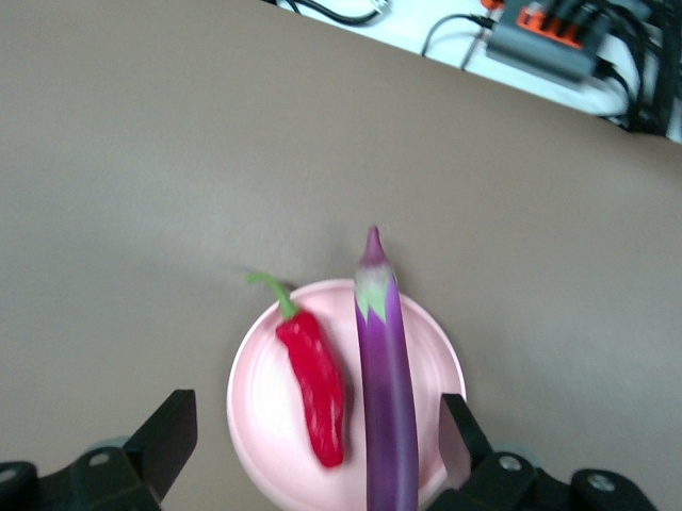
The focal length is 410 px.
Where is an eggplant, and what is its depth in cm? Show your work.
Pixel: (386, 406)
Endpoints: (362, 370), (409, 368)
Span in pixels = sqrt((409 - 362)^2 + (370 - 368)^2) = 47 px
Actual span ≈ 3.6 cm
Distance from the camera = focal length * actual span / span in pixels = 410 * 3.6 / 47 = 31.4 cm
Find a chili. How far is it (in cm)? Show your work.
Pixel: (313, 383)
Endpoints: (276, 279), (344, 454)
Span in pixels = sqrt((344 - 276)^2 + (454 - 279)^2) = 188 px
Actual span ≈ 15.5 cm
Distance from the camera = focal length * actual span / span in pixels = 410 * 15.5 / 188 = 33.8 cm
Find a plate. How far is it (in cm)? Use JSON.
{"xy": [257, 406], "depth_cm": 35.8}
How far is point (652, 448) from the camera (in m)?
0.34
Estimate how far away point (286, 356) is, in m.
0.36
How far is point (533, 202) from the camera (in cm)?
36.7
